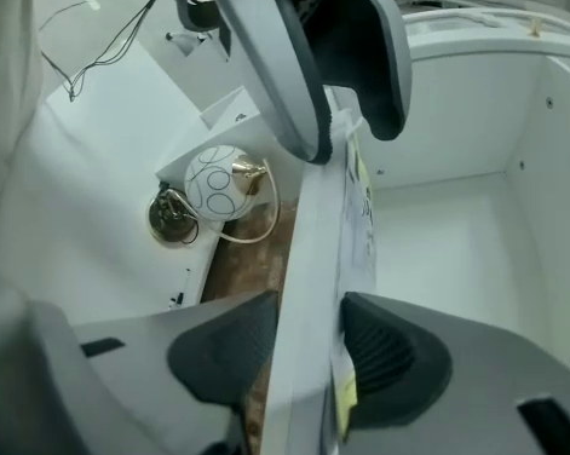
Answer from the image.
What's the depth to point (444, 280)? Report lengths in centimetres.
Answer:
21.9 centimetres
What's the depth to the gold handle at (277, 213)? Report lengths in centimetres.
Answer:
29.7 centimetres
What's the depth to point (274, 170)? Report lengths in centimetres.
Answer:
34.9 centimetres
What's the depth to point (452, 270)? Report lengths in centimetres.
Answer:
21.6 centimetres
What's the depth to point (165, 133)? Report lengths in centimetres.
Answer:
46.9 centimetres
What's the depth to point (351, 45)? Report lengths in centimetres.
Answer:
6.6 centimetres
